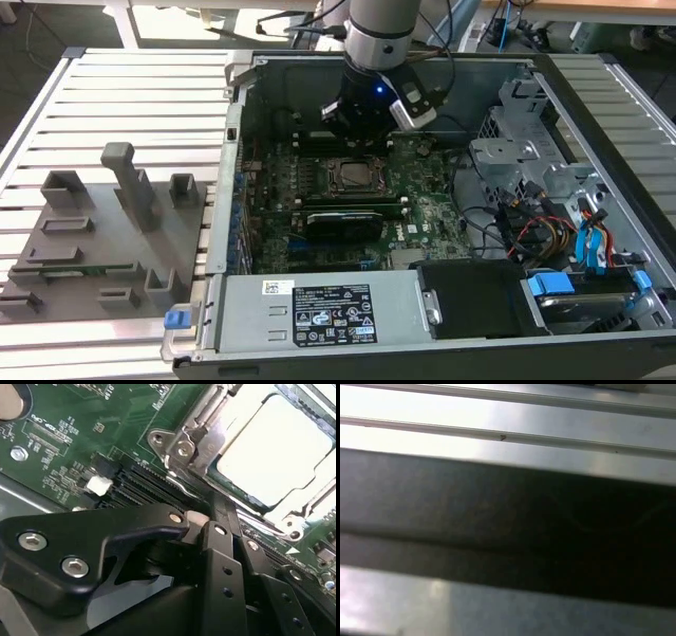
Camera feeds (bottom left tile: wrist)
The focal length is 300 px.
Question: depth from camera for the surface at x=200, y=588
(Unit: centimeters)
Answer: I'd say 8.3 centimeters.

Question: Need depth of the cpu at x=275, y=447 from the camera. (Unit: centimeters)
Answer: It's roughly 13.7 centimeters from the lens.

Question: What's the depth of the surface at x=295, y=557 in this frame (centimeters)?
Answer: 17.9 centimeters or so.

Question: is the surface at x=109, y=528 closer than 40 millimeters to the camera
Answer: no

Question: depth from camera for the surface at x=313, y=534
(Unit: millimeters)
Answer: The camera is 169 millimeters from the surface at x=313, y=534.

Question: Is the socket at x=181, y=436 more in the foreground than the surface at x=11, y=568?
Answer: no

